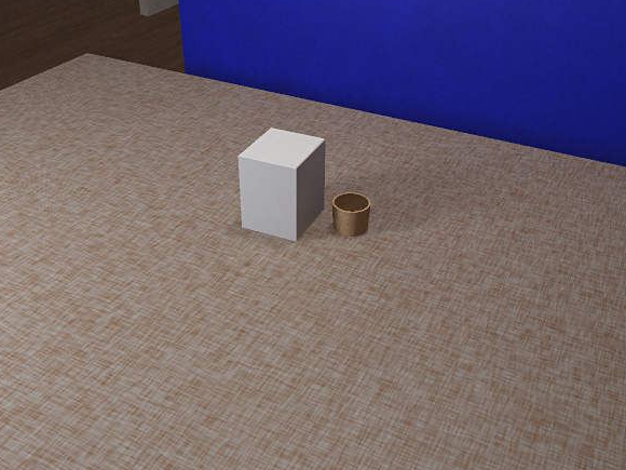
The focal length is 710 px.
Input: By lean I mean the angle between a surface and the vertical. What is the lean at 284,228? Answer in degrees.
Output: 0
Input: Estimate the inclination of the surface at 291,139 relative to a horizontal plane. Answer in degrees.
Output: 0
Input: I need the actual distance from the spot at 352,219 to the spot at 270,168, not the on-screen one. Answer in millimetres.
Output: 89
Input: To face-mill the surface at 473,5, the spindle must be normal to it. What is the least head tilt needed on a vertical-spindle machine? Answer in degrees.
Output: 90
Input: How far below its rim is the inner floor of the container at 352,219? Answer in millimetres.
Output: 21
